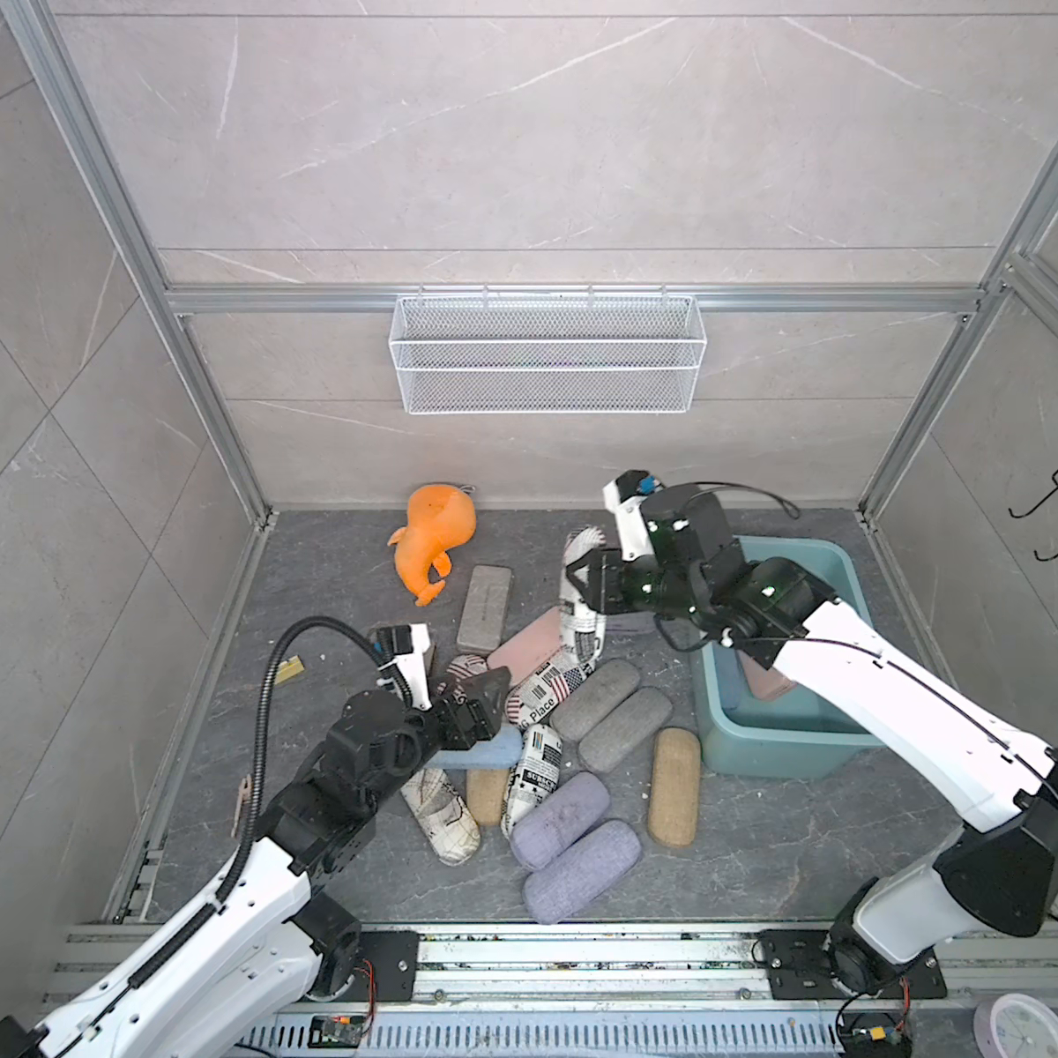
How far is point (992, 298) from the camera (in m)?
0.925
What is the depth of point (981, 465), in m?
0.984
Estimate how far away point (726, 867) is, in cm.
82.8
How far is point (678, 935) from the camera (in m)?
0.787
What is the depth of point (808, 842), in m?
0.845
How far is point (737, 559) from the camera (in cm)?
56.4
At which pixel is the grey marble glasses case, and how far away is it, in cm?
(492, 584), 108.2 cm
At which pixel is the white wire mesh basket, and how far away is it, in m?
(450, 361), 0.901 m
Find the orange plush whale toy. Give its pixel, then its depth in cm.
(440, 518), 111.4 cm
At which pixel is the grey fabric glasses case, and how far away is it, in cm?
(635, 721), 91.6 cm
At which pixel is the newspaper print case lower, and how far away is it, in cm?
(539, 772), 86.0 cm
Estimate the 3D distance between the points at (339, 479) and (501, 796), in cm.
68.6
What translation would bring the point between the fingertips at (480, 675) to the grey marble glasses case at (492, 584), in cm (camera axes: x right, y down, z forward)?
-0.8, -9.7, 31.7
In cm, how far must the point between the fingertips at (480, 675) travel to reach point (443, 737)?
10.8
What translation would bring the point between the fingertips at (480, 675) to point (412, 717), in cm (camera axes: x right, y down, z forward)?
-6.1, 2.5, -10.2
